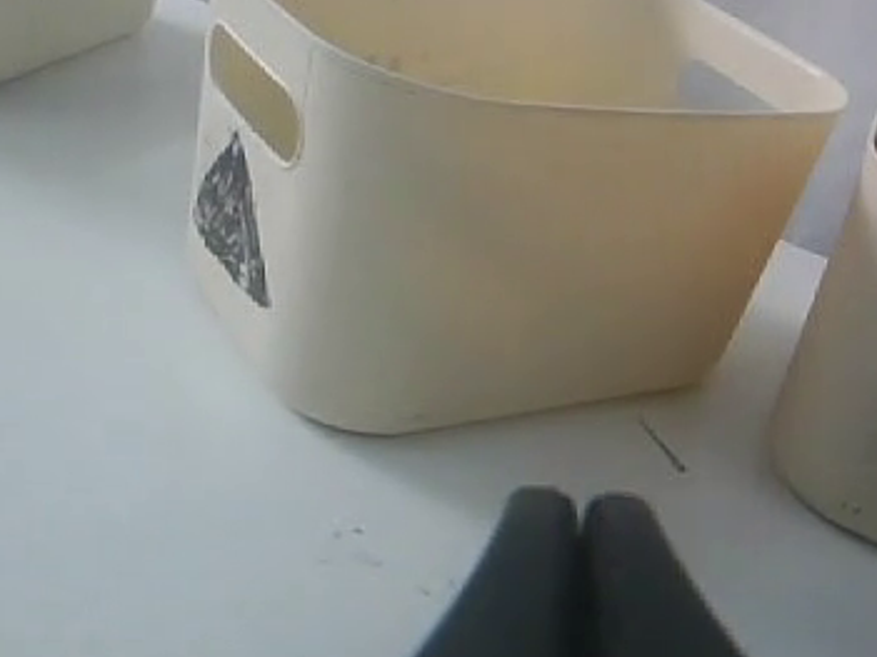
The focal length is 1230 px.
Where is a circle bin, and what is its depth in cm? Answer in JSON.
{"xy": [475, 206], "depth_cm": 42.9}
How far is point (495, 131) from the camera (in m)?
0.41
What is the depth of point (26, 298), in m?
0.50
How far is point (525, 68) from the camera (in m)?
0.64
